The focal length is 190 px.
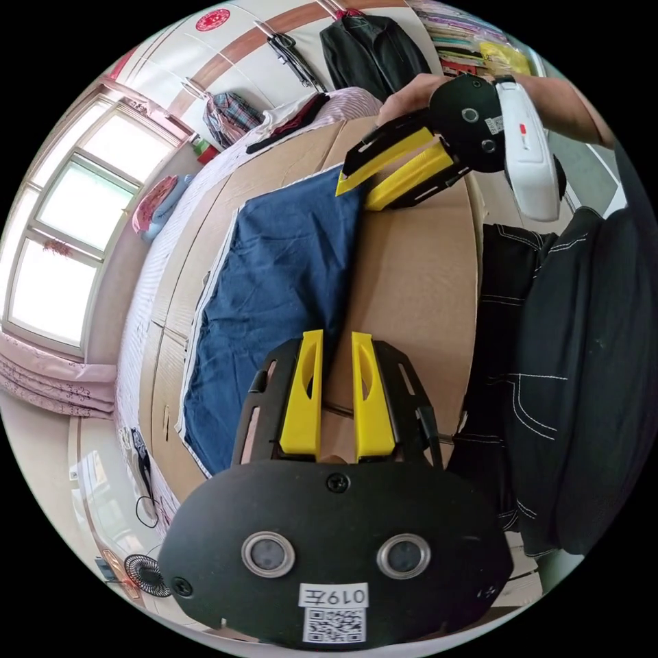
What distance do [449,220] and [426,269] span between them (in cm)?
9.5

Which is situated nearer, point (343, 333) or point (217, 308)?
point (343, 333)

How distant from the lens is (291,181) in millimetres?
409

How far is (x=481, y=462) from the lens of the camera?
0.196 m

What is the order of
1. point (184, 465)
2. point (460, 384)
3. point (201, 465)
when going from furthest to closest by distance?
1. point (184, 465)
2. point (201, 465)
3. point (460, 384)

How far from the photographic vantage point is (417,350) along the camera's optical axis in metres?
0.227

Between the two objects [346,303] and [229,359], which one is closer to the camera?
[346,303]

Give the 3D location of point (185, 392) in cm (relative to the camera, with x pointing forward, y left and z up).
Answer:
(38.3, 37.0, -14.5)

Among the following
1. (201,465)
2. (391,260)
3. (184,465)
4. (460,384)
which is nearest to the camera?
(460,384)

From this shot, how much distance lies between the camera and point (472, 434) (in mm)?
219

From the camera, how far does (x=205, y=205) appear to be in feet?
2.390

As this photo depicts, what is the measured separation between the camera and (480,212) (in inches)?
8.32

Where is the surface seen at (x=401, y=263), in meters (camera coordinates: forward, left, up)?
(0.252, -0.097, 0.100)

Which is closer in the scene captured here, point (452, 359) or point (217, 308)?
point (452, 359)

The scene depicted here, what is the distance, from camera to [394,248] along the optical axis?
261mm

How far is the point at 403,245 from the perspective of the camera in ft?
0.838

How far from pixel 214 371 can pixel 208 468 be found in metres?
0.229

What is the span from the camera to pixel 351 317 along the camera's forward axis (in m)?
0.270

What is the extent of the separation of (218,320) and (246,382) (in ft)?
0.492

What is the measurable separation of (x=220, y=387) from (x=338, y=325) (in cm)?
26.4

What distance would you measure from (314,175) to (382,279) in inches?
12.17

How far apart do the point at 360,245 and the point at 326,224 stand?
0.221 feet

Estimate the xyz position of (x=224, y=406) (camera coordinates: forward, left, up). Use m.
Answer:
(0.313, 0.206, -0.135)
